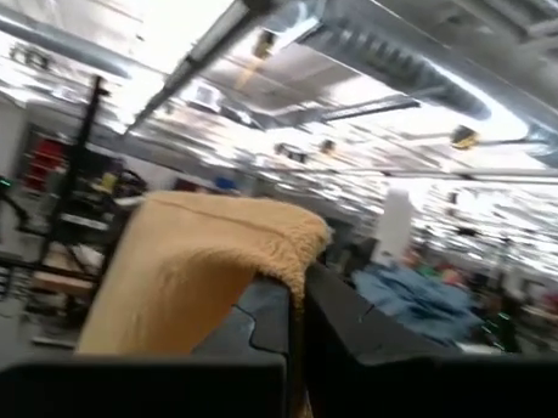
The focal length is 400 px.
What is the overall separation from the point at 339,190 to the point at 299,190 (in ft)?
2.06

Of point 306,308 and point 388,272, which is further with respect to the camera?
point 388,272

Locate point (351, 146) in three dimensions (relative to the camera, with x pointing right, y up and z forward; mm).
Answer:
(1082, 940, 6028)

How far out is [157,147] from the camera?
5928 millimetres

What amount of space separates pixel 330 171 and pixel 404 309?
172.53 inches

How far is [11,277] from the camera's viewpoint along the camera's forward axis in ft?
7.16

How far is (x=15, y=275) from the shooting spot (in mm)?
2191

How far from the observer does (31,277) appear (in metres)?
2.25

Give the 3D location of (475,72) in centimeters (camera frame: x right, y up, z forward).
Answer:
(167.5, 116.9, 349.2)

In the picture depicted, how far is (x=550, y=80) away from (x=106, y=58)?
16.208ft

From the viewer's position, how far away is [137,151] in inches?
232.23

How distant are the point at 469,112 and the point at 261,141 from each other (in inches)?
117.26

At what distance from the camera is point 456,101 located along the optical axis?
155.99 inches

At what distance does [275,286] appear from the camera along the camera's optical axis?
0.273 feet

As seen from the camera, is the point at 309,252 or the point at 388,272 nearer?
the point at 309,252

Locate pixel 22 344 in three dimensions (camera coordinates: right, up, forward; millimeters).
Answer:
(-1821, -963, 2634)

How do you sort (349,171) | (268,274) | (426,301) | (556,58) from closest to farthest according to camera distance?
(268,274) < (426,301) < (556,58) < (349,171)

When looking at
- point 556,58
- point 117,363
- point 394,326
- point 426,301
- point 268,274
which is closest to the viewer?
point 117,363

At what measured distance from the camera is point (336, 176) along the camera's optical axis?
20.106 ft

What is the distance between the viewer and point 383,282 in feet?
6.75

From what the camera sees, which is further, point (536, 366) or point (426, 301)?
point (426, 301)

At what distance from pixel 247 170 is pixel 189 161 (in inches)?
36.10

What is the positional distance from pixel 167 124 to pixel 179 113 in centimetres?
25.0
